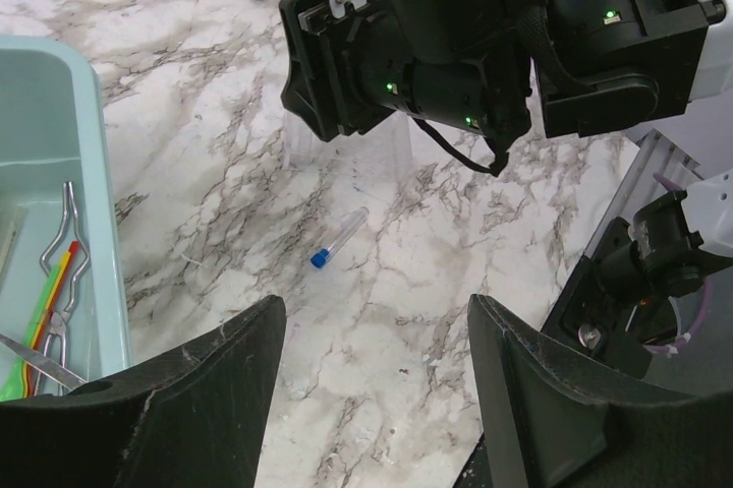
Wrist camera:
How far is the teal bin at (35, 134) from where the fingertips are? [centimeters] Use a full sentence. The teal bin at (35, 134) sits 32.7 cm from the gripper's fingertips.
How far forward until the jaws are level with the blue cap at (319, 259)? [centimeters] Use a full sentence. Measured along the approach axis, the fingertips are short of the blue cap at (319, 259) by 18.1 cm.
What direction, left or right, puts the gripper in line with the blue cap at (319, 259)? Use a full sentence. Relative to the end effector, the blue cap at (319, 259) falls on the left.
